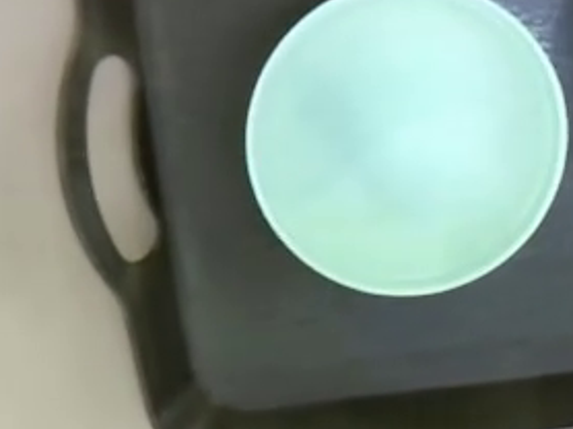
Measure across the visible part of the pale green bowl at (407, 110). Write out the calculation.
True size ~ 13.0 cm
Opposite edges: (246, 138), (565, 138)
Size in the image = 565 - 246 = 319 px
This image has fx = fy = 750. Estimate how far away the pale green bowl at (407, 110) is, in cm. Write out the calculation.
Distance = focal length * true size / size in the image = 750 * 13.0 / 319 = 30.6 cm
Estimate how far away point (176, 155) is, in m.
0.302
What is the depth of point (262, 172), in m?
0.291
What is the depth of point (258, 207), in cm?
31.9
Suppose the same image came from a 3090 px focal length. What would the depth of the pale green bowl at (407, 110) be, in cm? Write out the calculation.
Distance = focal length * true size / size in the image = 3090 * 13.0 / 319 = 125.9 cm
